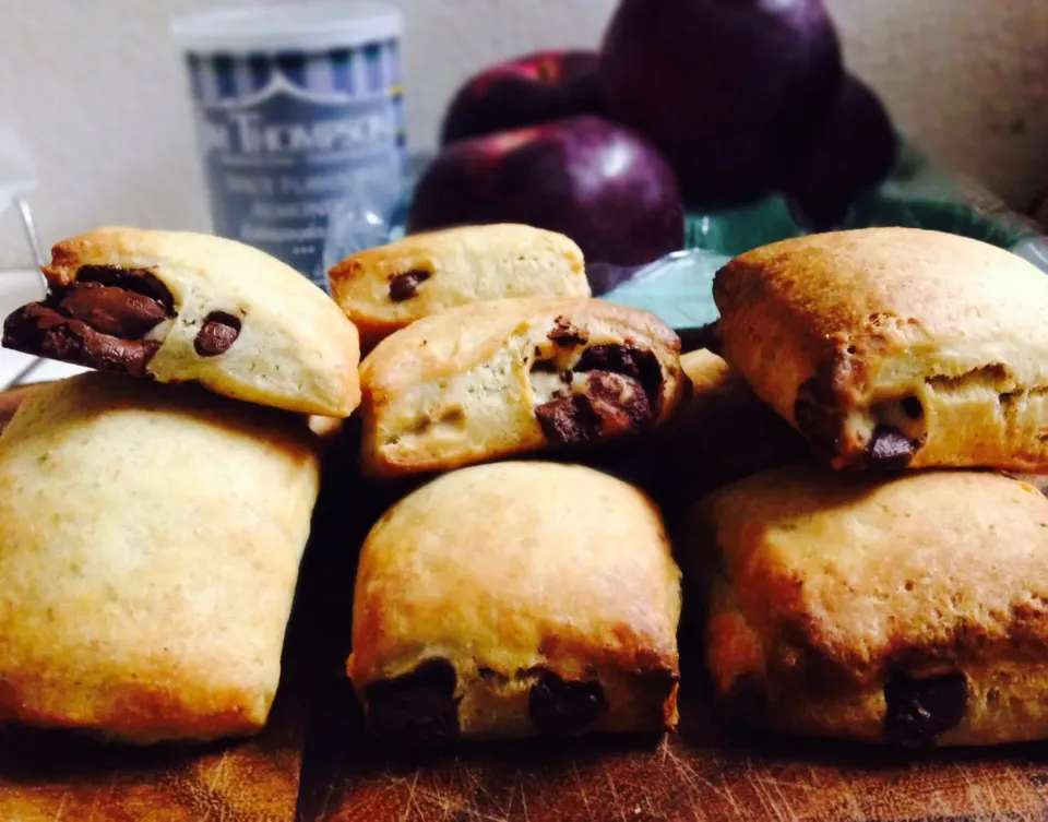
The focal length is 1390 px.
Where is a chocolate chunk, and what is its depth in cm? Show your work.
Position in the image: (111, 309)
Opposite edges: (56, 295), (162, 320)
Span in the image = sqrt((162 - 56)^2 + (320 - 295)^2) = 109 px
Physical span ≈ 2.0 cm
Distance = focal length * physical span / span in the image = 1390 * 2.0 / 109 = 25.5 cm
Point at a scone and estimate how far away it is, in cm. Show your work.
Position in the image: (517, 609)
Opposite edges: (354, 626), (678, 590)
Span in the image = sqrt((678 - 354)^2 + (626 - 590)^2) = 326 px
Physical span ≈ 5.6 cm
Distance = focal length * physical span / span in the image = 1390 * 5.6 / 326 = 23.9 cm
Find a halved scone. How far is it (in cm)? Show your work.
Position in the image: (515, 382)
Opposite edges: (362, 408), (677, 354)
Span in the image = sqrt((677 - 362)^2 + (408 - 354)^2) = 320 px
Physical span ≈ 6.2 cm
Distance = focal length * physical span / span in the image = 1390 * 6.2 / 320 = 26.9 cm
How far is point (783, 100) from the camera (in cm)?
41.5
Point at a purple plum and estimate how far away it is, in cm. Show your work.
Position in the image: (560, 190)
Opposite edges: (423, 175), (682, 203)
Span in the image = sqrt((682 - 423)^2 + (203 - 175)^2) = 261 px
Physical span ≈ 7.1 cm
Distance = focal length * physical span / span in the image = 1390 * 7.1 / 261 = 37.8 cm
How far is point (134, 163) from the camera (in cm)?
46.1
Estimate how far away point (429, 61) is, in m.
0.45
